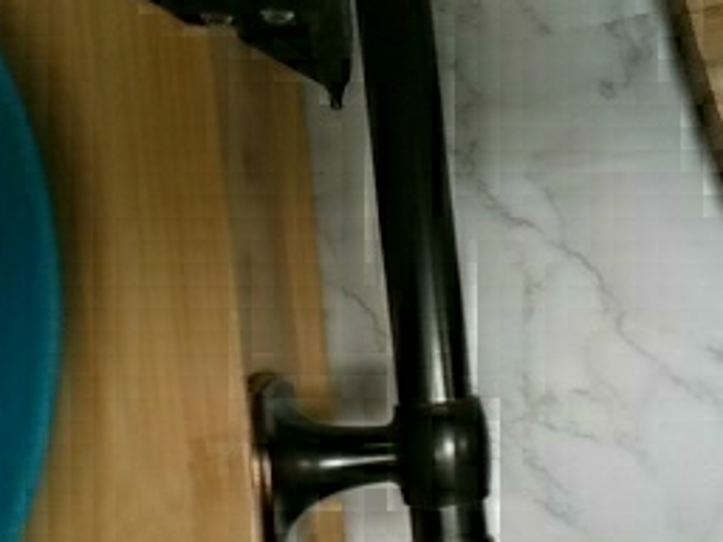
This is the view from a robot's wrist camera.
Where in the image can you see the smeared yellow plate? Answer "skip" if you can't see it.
skip

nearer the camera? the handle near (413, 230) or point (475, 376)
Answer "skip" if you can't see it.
The handle near (413, 230).

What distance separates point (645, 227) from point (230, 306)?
18.0 centimeters.

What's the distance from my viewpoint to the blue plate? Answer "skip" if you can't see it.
19.1 centimeters.

